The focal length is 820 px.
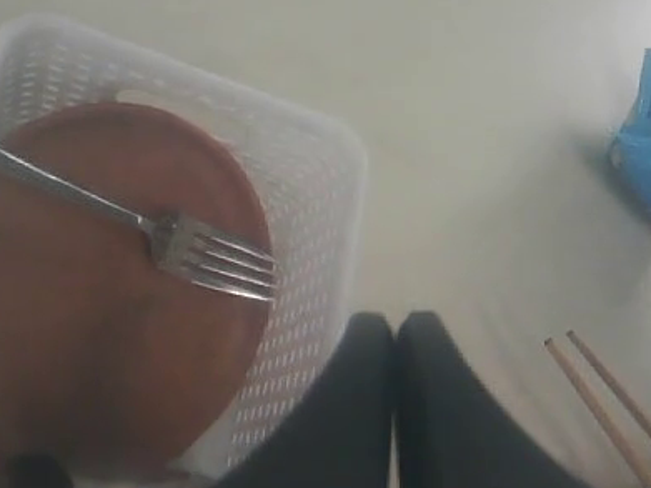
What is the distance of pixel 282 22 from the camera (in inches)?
17.81

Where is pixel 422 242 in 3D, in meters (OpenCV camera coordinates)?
(0.054, -0.001, 0.454)

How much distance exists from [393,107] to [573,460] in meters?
0.222

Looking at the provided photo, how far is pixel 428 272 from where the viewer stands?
17.72 inches

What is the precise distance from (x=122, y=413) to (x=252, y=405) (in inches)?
2.10

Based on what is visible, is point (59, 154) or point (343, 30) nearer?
point (59, 154)

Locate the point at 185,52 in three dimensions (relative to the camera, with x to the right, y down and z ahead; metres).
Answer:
(-0.072, -0.098, 0.423)

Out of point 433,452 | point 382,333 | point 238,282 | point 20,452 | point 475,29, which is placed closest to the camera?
point 433,452

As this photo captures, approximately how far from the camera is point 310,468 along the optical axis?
3.01 inches

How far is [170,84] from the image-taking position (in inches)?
12.91

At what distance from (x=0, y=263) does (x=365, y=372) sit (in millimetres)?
240

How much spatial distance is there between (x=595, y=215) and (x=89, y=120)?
32.8 centimetres

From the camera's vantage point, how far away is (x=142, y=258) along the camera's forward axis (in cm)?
34.5

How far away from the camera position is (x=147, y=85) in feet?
1.078

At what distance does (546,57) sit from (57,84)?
0.336m

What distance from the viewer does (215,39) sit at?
43.2cm

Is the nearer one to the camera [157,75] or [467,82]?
[157,75]

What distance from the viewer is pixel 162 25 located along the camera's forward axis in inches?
16.59

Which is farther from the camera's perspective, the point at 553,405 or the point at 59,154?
the point at 553,405

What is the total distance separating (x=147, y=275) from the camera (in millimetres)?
348

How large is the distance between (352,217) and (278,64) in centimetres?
14.6

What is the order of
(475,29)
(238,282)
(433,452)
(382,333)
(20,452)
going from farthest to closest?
(475,29) → (238,282) → (20,452) → (382,333) → (433,452)

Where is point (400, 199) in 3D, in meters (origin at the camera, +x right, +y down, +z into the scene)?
(0.042, -0.025, 0.455)
